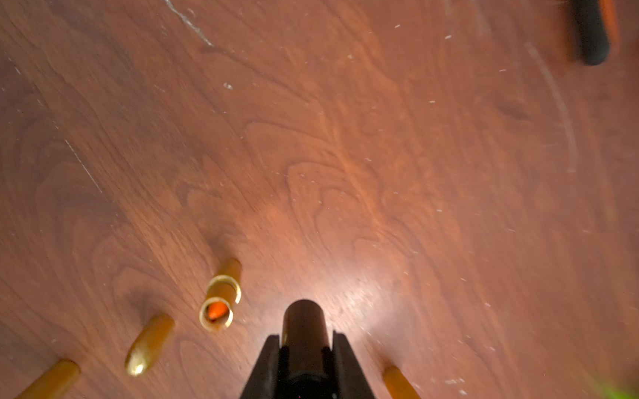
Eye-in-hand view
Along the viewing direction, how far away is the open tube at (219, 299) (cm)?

12.7 centimeters

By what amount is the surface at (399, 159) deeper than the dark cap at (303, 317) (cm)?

10.7 centimeters

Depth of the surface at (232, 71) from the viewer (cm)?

16.9 centimeters

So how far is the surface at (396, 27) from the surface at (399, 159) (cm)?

9.3 centimeters

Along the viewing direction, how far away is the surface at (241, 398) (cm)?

6.4 centimeters

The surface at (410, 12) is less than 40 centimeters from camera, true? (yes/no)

yes

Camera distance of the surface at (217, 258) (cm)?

17.8 centimeters

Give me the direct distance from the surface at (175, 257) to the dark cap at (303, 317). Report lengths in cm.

12.2 centimeters

